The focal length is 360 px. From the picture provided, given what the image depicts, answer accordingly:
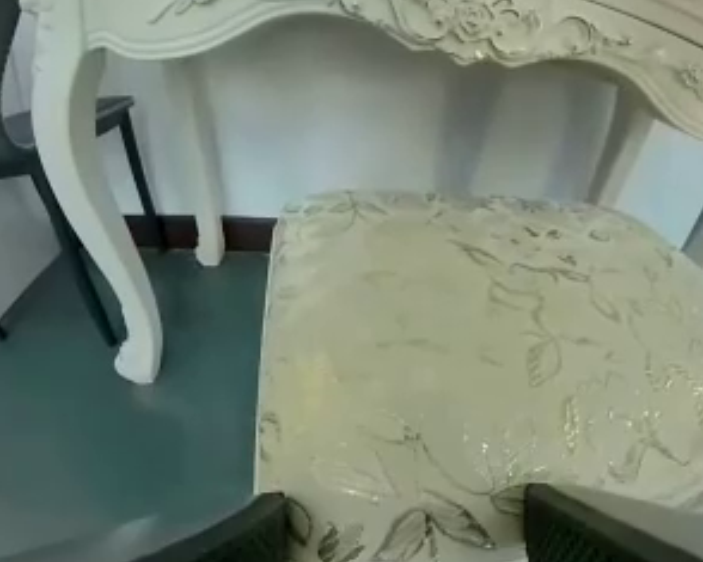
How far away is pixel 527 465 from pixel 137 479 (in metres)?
0.598

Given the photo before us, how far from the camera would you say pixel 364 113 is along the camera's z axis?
748 millimetres

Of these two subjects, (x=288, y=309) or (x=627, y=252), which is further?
(x=627, y=252)

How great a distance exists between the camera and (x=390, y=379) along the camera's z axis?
10.7 centimetres

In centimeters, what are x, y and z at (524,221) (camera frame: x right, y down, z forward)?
(8.7, -3.2, 17.1)

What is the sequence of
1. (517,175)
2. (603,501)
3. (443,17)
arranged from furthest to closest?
(517,175) > (443,17) > (603,501)

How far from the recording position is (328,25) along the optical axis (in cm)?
64.4

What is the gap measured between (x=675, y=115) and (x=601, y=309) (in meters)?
0.357

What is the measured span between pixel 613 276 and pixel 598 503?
0.119m

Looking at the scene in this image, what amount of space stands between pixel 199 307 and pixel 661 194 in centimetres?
120.4

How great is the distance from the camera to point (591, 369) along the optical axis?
0.109 meters

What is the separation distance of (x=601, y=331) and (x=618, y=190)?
2.594 feet

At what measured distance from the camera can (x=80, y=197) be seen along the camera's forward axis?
412mm

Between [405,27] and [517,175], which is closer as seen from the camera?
[405,27]

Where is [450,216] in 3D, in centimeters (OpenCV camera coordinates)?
(4.6, -3.1, 16.5)

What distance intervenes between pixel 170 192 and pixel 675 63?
0.969 m

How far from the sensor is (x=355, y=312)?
122 mm

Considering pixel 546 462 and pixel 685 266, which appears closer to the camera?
pixel 546 462

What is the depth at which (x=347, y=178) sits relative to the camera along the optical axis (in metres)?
0.837

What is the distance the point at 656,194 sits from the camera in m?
0.773

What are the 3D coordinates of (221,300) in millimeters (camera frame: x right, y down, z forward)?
(-290, 39, 794)

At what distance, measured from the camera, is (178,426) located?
0.550 meters

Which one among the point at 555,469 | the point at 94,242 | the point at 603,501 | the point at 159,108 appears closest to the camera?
the point at 603,501
